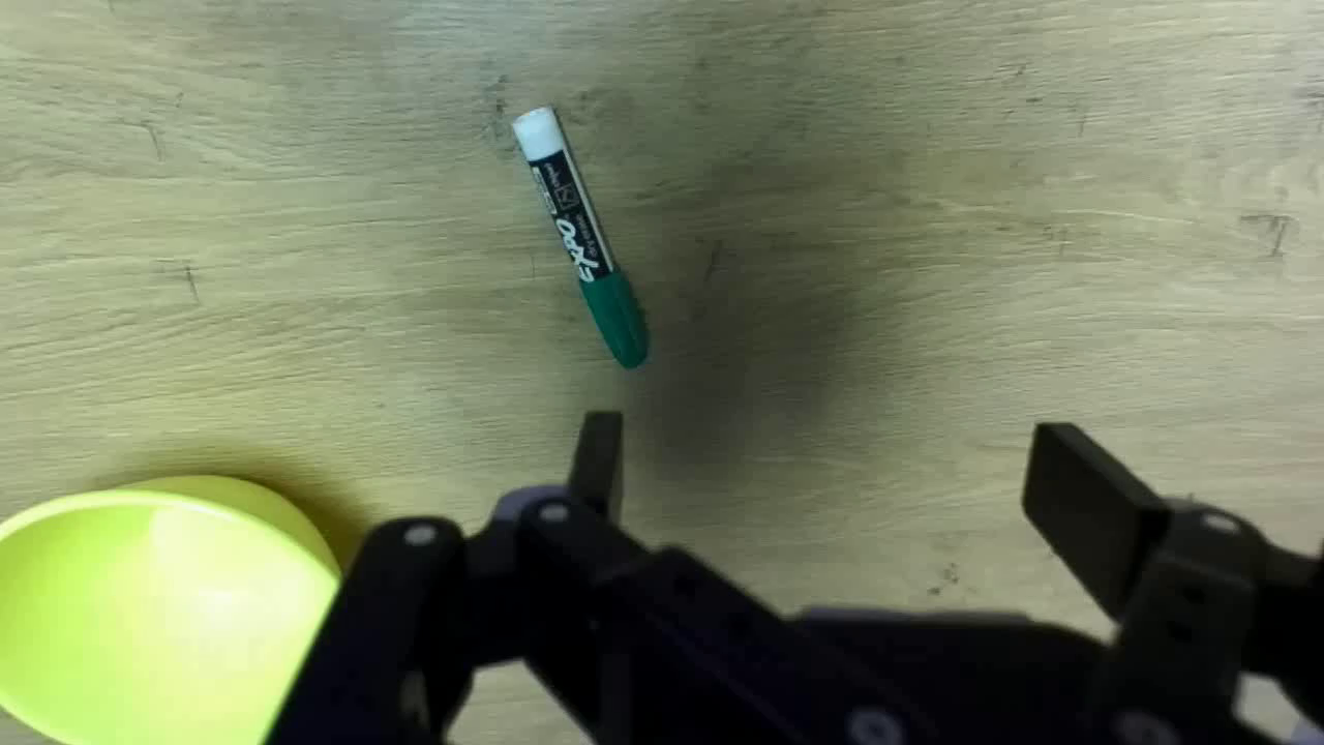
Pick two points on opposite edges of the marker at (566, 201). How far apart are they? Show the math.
Physical size: about 12.9 cm
Edge pixels: (528, 112), (638, 364)
Apparent size = sqrt((638 - 528)^2 + (364 - 112)^2) = 275 px
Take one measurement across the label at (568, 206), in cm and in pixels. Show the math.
Physical size: about 5.9 cm
Edge pixels: (546, 157), (600, 277)
Apparent size = sqrt((600 - 546)^2 + (277 - 157)^2) = 132 px
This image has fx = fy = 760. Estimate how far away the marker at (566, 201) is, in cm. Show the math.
Depth = focal length * physical size / apparent size = 760 * 12.9 / 275 = 35.7 cm
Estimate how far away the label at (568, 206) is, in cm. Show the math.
Depth = focal length * physical size / apparent size = 760 * 5.9 / 132 = 34.0 cm
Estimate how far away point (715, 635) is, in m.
0.08
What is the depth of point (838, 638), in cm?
9.2
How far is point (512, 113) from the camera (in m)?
0.33
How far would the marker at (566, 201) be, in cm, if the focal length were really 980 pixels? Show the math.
Depth = focal length * physical size / apparent size = 980 * 12.9 / 275 = 46.0 cm
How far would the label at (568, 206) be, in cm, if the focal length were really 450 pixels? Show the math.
Depth = focal length * physical size / apparent size = 450 * 5.9 / 132 = 20.1 cm
